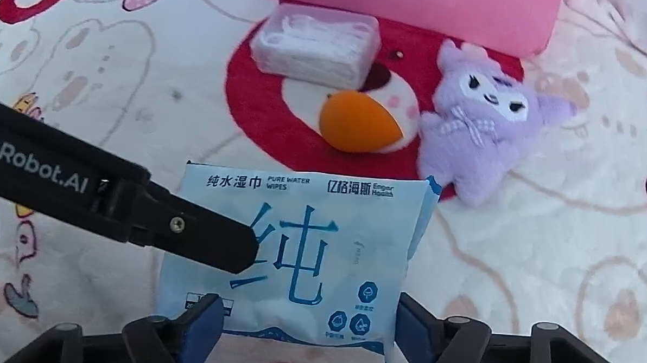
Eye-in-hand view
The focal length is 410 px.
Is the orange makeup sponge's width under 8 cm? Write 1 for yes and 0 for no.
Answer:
1
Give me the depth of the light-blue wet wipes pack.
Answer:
14.2 cm
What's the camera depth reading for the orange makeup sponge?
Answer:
24.7 cm
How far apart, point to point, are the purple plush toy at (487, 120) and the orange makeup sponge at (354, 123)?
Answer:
8.3 cm
